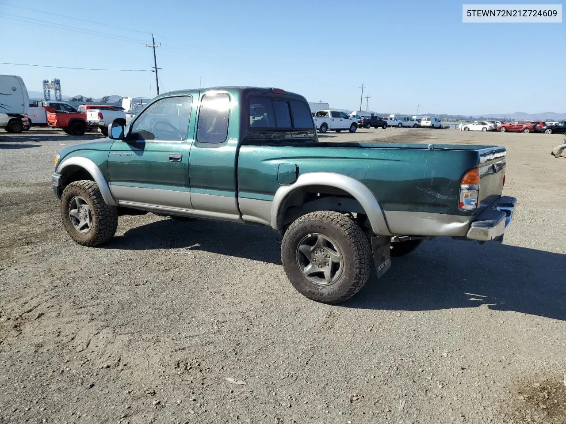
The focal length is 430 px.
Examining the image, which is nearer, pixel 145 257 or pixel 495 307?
pixel 495 307

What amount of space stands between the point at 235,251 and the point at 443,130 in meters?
53.6

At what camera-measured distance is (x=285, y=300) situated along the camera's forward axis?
407 centimetres

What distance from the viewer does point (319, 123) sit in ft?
114

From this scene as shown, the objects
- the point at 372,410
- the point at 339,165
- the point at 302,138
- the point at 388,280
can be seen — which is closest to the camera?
the point at 372,410

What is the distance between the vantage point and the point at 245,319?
12.0 feet

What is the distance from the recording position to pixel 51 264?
15.7 ft

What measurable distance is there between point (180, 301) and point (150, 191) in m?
1.57

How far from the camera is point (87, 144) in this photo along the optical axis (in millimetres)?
5555

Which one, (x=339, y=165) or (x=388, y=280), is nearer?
(x=339, y=165)

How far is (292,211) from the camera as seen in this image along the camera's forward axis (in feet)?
14.4

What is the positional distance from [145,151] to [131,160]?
23cm

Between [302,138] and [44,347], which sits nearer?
[44,347]

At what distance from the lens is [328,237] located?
3.82 meters

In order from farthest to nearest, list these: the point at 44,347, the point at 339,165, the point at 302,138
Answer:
the point at 302,138, the point at 339,165, the point at 44,347

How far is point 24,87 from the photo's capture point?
2319 centimetres

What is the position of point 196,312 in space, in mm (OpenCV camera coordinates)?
(-751, 878, 3754)

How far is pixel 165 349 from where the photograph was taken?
3184mm

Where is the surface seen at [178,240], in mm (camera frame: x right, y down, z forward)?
(-1408, 392, 5840)

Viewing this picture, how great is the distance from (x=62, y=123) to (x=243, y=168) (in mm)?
24427

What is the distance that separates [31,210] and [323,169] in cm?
579

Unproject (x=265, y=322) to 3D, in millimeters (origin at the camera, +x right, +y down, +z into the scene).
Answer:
(-150, 927, 3629)

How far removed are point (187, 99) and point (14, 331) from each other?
2795 millimetres
